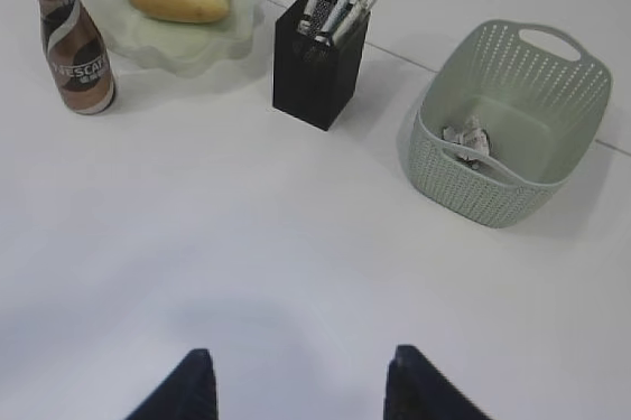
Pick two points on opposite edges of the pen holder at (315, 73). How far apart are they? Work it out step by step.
Real size ~ 9.3 cm
Opposite edges: (274, 57), (357, 74)
Size in the image = sqrt((357 - 274)**2 + (74 - 57)**2) = 85 px
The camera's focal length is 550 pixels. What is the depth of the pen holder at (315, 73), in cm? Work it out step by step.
Distance from the camera = focal length * real size / size in the image = 550 * 9.3 / 85 = 60.2 cm
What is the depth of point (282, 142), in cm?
59.5
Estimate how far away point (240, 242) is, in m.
0.525
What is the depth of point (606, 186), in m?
0.595
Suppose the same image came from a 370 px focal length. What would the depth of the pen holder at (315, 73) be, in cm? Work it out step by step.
Distance from the camera = focal length * real size / size in the image = 370 * 9.3 / 85 = 40.5 cm
